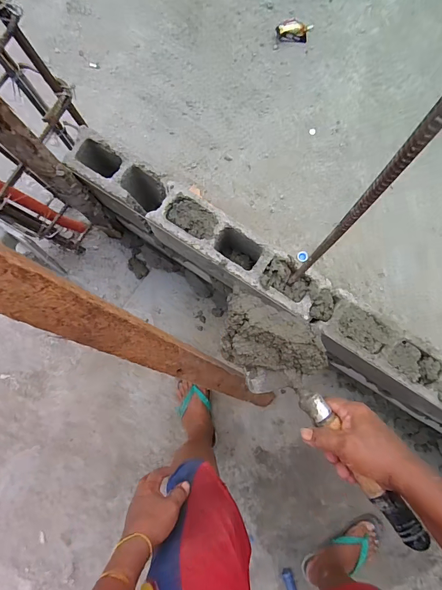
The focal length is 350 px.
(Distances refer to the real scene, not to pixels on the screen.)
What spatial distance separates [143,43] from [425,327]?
1.381 m

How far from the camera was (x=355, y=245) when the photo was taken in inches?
46.41

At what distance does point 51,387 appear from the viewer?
1127 millimetres

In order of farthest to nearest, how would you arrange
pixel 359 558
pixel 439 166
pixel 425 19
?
pixel 425 19, pixel 439 166, pixel 359 558

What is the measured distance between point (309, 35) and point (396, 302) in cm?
100.0

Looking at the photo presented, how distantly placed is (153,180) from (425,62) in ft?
3.741

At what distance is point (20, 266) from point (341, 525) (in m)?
1.170

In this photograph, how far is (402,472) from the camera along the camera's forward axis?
0.367 metres

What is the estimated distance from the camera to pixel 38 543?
1.093 metres

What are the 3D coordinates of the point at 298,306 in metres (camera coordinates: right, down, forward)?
(0.151, 0.023, 0.688)

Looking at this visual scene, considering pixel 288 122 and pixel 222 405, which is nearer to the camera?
pixel 222 405

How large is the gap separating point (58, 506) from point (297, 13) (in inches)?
73.25

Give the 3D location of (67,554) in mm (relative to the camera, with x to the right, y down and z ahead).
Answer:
(-465, 782, 1067)

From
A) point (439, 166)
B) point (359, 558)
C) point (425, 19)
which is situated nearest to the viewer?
point (359, 558)

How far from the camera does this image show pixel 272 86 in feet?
4.116

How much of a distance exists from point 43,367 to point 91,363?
0.481 ft

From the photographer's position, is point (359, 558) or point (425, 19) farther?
point (425, 19)

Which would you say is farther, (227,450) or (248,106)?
(248,106)

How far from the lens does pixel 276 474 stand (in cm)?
110.1

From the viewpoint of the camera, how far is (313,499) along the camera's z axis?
1.094 metres

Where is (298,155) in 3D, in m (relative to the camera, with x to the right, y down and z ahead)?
(0.268, -0.480, 1.216)

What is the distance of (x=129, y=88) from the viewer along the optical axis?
1.235m

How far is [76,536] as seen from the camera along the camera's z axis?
1.074m
